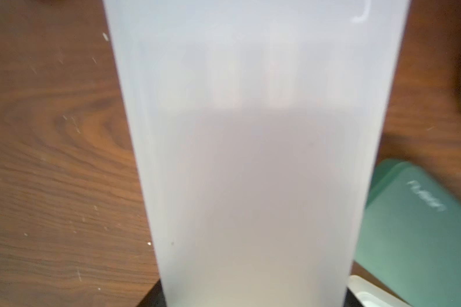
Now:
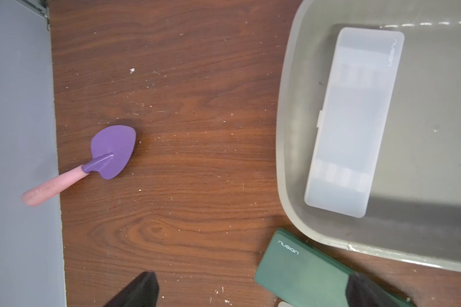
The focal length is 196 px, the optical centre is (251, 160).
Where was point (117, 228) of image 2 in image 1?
[59, 114]
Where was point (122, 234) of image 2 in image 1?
[70, 128]
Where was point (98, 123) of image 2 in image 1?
out of view
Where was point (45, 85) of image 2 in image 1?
out of view
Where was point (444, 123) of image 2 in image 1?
out of view
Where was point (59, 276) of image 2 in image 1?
out of view
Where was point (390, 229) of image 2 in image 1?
out of view
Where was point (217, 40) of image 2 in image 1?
out of view
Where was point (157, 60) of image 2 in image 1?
out of view
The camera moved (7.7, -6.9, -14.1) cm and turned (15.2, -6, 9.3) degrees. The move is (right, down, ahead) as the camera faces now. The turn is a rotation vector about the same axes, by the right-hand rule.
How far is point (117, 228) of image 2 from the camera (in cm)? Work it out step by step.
Match in image 1: (59, 114)
Lens distortion: small, but non-square pixels can throw off triangulation
Depth by eye ≈ 31.9 cm
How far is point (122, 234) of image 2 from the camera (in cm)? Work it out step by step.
Match in image 1: (70, 128)
Lens distortion: small, but non-square pixels can throw off triangulation
Depth by eye ≈ 31.7 cm
